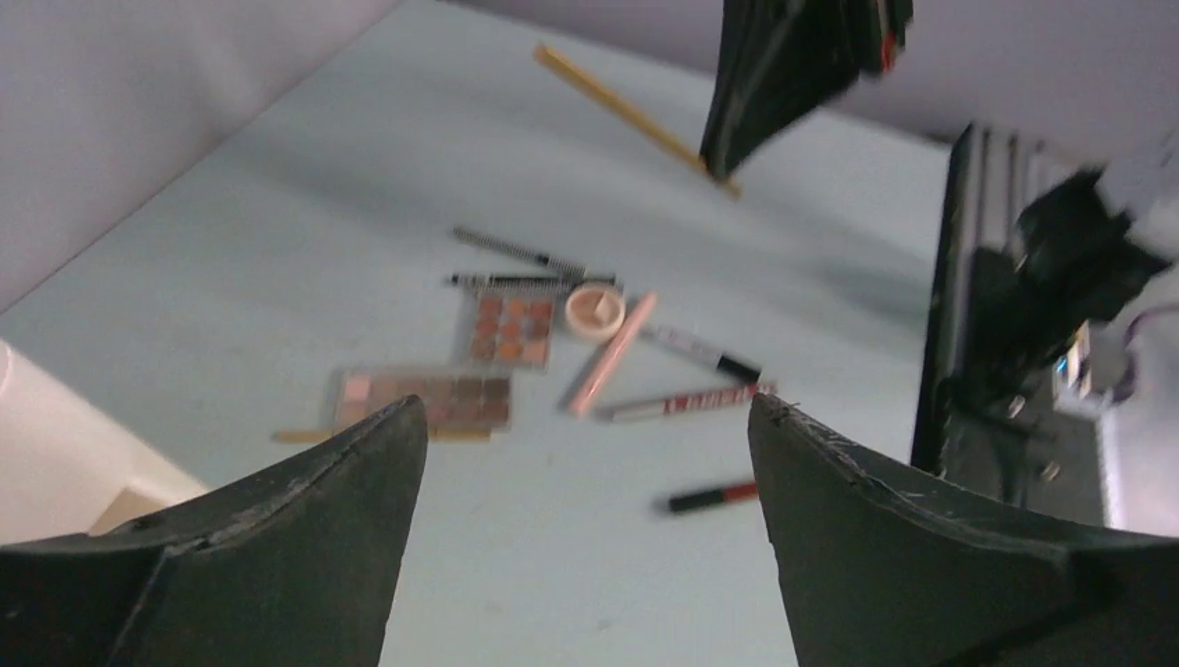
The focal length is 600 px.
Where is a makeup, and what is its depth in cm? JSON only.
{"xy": [669, 336], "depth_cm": 49.9}
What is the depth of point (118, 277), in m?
0.498
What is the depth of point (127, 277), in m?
0.499
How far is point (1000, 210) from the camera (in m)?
0.617
